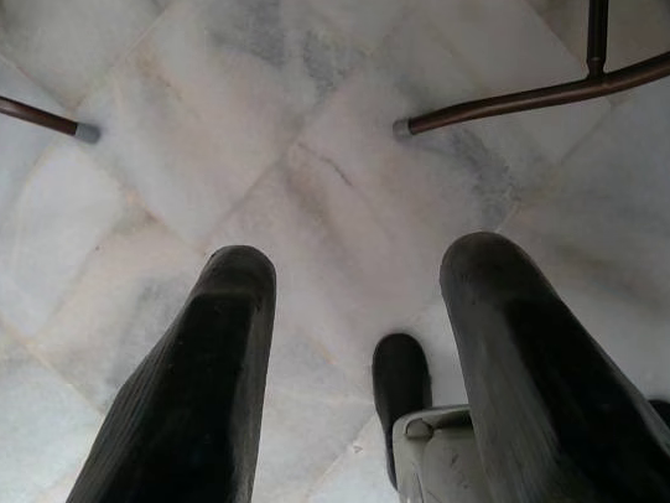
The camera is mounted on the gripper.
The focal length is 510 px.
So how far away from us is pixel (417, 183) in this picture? 66.2cm
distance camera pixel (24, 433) 66.8cm
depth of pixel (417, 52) 67.5cm
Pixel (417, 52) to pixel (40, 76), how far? 53.3cm
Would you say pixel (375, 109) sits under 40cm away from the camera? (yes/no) no
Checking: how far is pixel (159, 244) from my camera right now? 67.4cm
